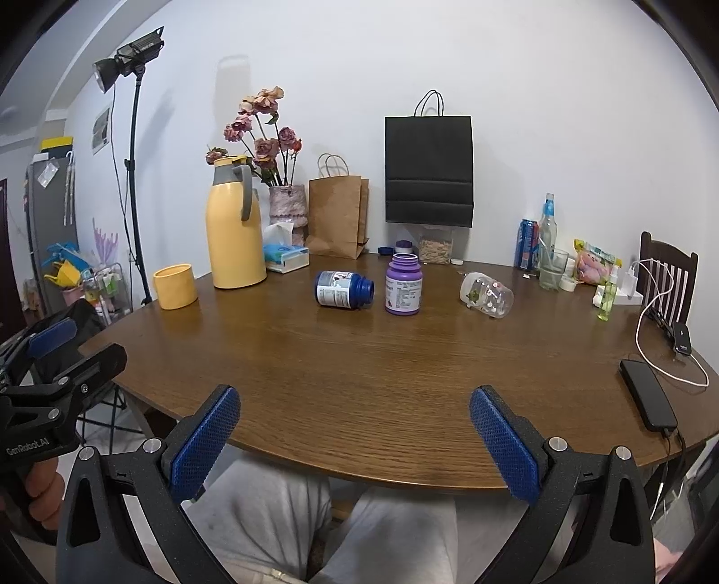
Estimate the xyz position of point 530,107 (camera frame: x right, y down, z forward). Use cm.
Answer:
(55.6, -63.0, 57.6)

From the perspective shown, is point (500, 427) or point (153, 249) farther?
point (153, 249)

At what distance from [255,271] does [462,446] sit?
22.14 inches

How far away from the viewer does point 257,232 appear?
1.969 feet

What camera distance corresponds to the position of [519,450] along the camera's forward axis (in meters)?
0.07

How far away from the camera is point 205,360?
1.111ft

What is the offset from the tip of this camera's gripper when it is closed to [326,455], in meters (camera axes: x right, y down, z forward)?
(-0.026, 0.094, 0.084)

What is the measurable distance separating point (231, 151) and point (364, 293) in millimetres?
902

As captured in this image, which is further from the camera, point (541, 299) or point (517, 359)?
point (541, 299)

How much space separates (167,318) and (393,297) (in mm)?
440

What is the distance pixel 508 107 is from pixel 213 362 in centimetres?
100.9

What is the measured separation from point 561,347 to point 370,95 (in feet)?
2.88

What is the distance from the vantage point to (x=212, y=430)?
7.9cm

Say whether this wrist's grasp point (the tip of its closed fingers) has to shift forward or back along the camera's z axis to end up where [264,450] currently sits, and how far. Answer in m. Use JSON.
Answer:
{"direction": "forward", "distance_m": 0.086}

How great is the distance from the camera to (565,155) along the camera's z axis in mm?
602

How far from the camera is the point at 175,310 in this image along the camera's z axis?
49.1 centimetres

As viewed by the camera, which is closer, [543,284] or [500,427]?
[500,427]

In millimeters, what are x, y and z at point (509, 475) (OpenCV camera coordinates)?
(50, 56, 68)

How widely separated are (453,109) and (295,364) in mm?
846

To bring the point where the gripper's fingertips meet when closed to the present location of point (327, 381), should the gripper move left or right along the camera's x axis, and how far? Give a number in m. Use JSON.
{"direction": "left", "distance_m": 0.034}

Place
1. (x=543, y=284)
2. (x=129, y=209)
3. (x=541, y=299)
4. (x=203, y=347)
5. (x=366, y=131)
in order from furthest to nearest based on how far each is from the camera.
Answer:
(x=129, y=209) → (x=366, y=131) → (x=543, y=284) → (x=541, y=299) → (x=203, y=347)

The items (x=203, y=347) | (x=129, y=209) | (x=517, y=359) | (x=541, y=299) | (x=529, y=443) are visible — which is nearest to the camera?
(x=529, y=443)

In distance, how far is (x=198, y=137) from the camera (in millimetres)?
909

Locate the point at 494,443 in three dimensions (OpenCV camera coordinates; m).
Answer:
(0.050, 0.050, 0.082)

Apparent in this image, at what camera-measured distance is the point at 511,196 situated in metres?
0.73

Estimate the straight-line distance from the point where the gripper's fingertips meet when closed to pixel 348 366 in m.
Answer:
0.21

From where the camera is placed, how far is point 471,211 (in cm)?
66.7
